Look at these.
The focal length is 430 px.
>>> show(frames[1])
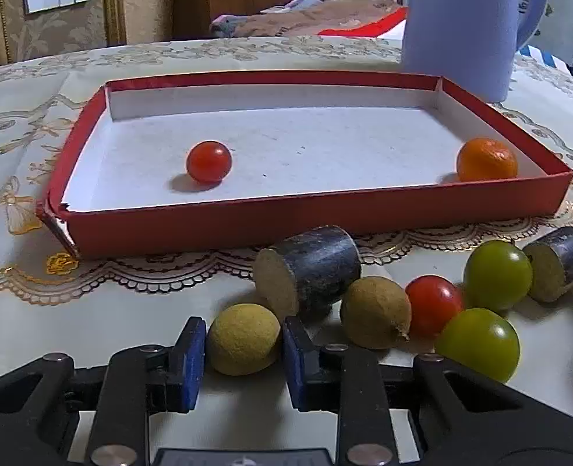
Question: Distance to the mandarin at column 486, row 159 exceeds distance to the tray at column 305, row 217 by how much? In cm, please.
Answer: around 5.3 centimetres

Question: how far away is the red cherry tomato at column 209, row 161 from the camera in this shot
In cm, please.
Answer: around 25.3 centimetres

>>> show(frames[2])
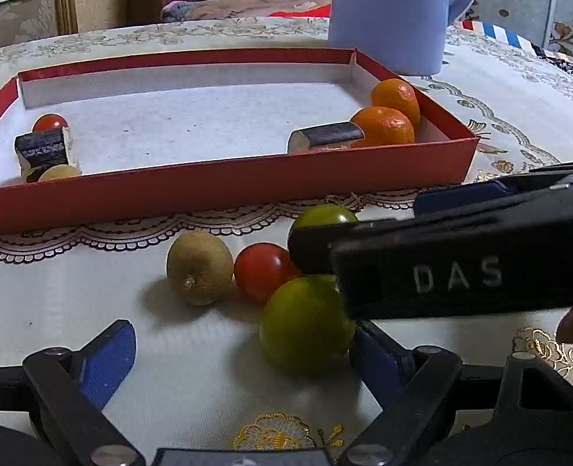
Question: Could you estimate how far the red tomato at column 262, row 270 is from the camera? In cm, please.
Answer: around 17.2 centimetres

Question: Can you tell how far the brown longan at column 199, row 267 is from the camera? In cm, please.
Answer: around 16.5 centimetres

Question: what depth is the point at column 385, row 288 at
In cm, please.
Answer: around 10.1 centimetres

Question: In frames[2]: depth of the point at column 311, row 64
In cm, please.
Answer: around 38.4 centimetres

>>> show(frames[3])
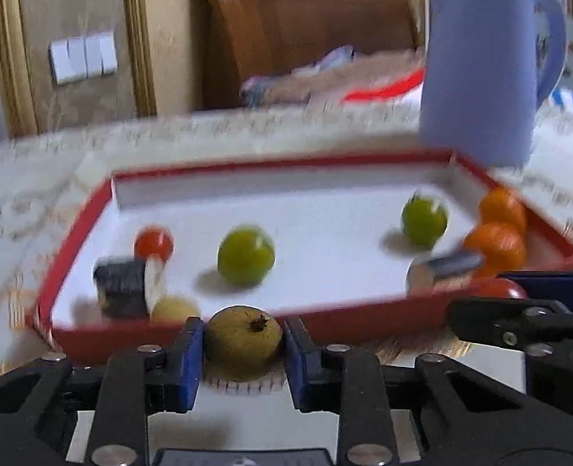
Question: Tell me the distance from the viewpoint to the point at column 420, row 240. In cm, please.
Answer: around 29.5 centimetres

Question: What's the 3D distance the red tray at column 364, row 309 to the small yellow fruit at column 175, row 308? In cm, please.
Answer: around 9.3 centimetres

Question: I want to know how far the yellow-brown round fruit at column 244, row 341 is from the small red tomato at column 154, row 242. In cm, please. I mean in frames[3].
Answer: around 15.7 centimetres

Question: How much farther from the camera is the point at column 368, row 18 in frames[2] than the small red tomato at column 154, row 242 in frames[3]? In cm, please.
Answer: 17.3 centimetres

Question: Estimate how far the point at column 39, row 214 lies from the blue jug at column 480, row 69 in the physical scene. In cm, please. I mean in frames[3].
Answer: around 47.4 centimetres

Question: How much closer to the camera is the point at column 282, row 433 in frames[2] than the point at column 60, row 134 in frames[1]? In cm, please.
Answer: 17.3 centimetres

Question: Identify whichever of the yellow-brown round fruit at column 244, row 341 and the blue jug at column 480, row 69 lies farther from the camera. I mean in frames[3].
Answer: the blue jug

